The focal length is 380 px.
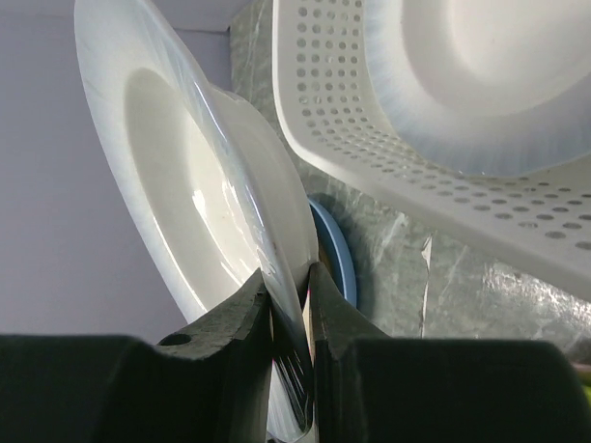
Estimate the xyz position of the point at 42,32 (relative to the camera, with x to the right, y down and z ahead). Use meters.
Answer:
(-0.398, -0.299, 0.605)

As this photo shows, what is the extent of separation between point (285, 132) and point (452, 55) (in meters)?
0.136

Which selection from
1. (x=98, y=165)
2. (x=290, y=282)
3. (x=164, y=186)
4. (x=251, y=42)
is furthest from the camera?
(x=98, y=165)

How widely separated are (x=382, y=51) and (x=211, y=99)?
19.3cm

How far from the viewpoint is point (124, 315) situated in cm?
73.3

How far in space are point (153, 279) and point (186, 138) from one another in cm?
60.6

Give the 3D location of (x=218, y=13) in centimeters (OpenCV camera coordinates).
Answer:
(-12.7, -34.6, 62.9)

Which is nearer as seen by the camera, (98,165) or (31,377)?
(31,377)

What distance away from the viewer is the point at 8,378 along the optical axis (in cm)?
3.2

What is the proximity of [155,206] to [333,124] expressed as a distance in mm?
166

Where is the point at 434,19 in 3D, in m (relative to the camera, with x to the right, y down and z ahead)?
(0.089, -0.129, 0.239)

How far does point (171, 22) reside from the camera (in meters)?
0.660

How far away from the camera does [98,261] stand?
2.287 ft

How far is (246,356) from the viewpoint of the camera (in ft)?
0.244

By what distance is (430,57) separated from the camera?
24.0 cm

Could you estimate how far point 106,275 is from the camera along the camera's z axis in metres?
0.707

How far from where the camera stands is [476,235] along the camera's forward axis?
159mm

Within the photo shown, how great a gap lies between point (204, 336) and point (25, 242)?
0.717 meters

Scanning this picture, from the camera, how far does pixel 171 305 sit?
767 millimetres

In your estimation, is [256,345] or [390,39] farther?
[390,39]

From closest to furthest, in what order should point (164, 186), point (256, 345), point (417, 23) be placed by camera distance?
point (256, 345) < point (164, 186) < point (417, 23)

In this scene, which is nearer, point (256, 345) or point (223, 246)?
point (256, 345)

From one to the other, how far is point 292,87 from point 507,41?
167 mm
